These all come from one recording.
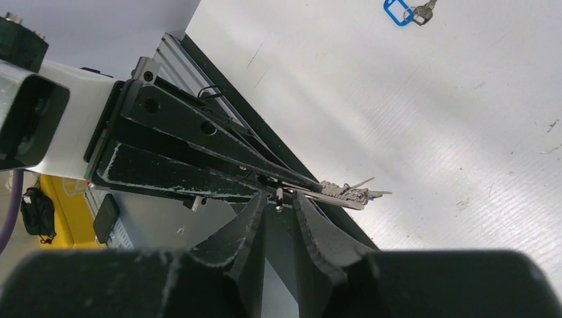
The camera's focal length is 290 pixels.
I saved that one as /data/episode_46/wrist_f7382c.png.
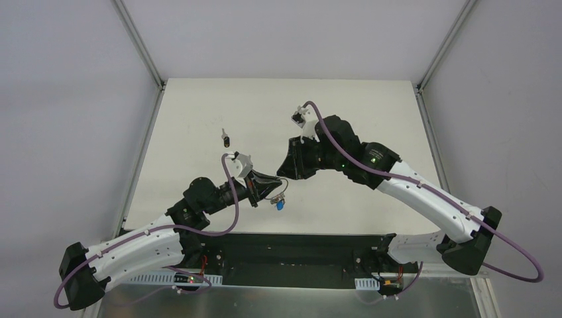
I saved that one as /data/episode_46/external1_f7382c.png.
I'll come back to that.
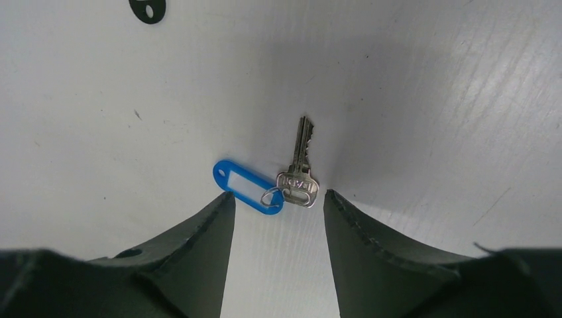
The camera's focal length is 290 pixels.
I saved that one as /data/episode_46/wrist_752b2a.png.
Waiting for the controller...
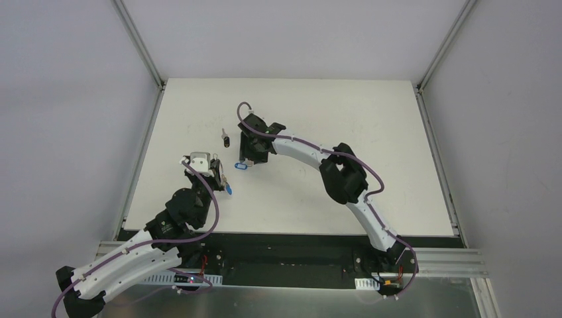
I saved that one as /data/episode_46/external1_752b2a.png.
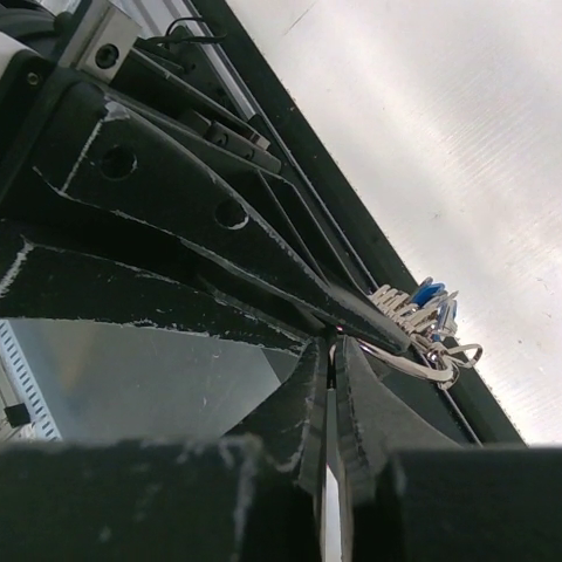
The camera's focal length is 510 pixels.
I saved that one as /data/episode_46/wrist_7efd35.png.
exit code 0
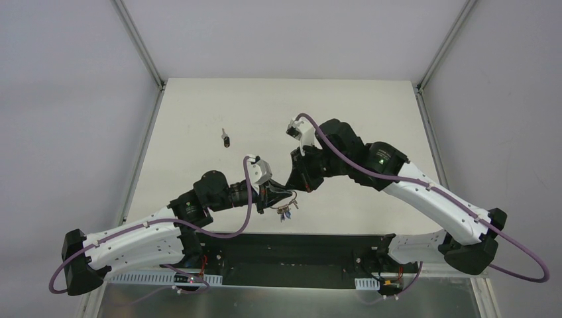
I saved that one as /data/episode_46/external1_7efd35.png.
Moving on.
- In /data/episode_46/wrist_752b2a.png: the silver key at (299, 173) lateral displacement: right 1 cm
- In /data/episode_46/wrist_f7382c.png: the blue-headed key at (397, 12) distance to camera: 37 cm
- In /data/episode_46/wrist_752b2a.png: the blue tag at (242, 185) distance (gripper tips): 3 cm
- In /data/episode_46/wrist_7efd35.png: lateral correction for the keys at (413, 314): right 4 cm
